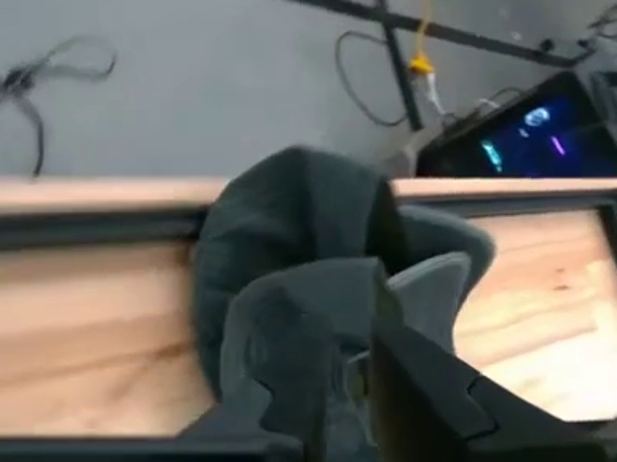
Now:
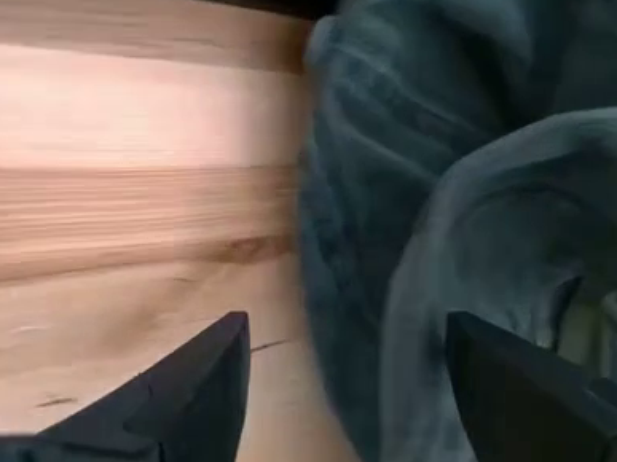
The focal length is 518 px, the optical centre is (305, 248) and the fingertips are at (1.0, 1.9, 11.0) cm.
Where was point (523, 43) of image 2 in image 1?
[292, 238]
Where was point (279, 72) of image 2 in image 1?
[177, 269]
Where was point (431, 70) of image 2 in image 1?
[248, 259]
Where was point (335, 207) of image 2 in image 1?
[207, 326]
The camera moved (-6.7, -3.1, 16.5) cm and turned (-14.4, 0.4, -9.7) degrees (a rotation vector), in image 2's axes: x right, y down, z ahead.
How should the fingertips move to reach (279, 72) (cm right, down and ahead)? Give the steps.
Match in image 1: (177, 269)
Lens distortion: small
Corrected for the turn = (177, 269) rotated by (14.4, -0.4, 9.7) degrees = (179, 115)
Disparity in x = 179 - 279 = -100 px
Pixels from centre = 179 - 305 = -126 px
Depth = (focal length * move right - pixels from centre * move ahead) / disparity = (518 * (-6.7) - (-126) * 16.5) / (-100) = (-3470.6 - (-2079)) / (-100) = -1391.6 / (-100) = 13.9 cm
Right of the camera = (x - centre x) * depth / focal length = (279 - 305) * 13.9 / 518 = -0.7 cm
Down from the camera = (y - centre y) * depth / focal length = (72 - 248) * 13.9 / 518 = -4.7 cm
From the fingertips = (right, down, depth) - fingertips = (-0.7, -4.7, 13.9) - (1.0, 1.9, 11.0) = (-1.7, -6.6, 2.9) cm
Between the fingers? no
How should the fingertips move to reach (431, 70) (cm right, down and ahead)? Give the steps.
Match in image 1: (248, 259)
Lens distortion: small
Corrected for the turn = (248, 259) rotated by (14.4, -0.4, 9.7) degrees = (253, 117)
Disparity in x = 253 - 431 = -178 px
Pixels from centre = 253 - 305 = -52 px
Depth = (focal length * move right - pixels from centre * move ahead) / disparity = (518 * (-6.7) - (-52) * 16.5) / (-178) = (-3470.6 - (-858)) / (-178) = -2612.6 / (-178) = 14.7 cm
Right of the camera = (x - centre x) * depth / focal length = (431 - 305) * 14.7 / 518 = 3.6 cm
Down from the camera = (y - centre y) * depth / focal length = (70 - 248) * 14.7 / 518 = -5.1 cm
From the fingertips = (right, down, depth) - fingertips = (3.6, -5.1, 14.7) - (1.0, 1.9, 11.0) = (2.6, -7.0, 3.7) cm
Between the fingers? no
